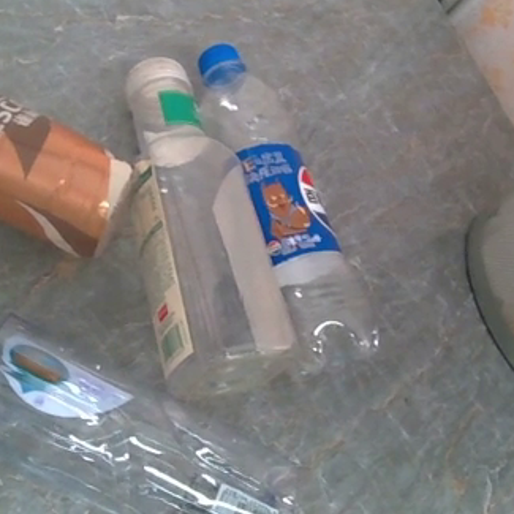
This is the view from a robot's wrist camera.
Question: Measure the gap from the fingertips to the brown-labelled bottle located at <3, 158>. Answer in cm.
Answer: 23.5 cm

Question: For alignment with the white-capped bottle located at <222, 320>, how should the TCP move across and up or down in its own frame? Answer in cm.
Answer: 2.2 cm to the left, 9.6 cm down

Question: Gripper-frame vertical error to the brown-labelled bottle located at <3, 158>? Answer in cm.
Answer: 2.4 cm down

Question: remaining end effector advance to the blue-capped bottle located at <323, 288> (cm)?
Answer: 22.8 cm

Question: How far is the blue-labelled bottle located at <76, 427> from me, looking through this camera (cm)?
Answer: 25.0 cm

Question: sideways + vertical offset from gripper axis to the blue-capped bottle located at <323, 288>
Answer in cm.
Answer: 3.0 cm to the right, 10.9 cm down

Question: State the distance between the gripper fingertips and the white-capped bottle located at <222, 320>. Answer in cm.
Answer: 20.3 cm

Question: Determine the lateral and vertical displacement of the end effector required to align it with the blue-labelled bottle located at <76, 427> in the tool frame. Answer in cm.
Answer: 7.7 cm to the left, 10.9 cm down

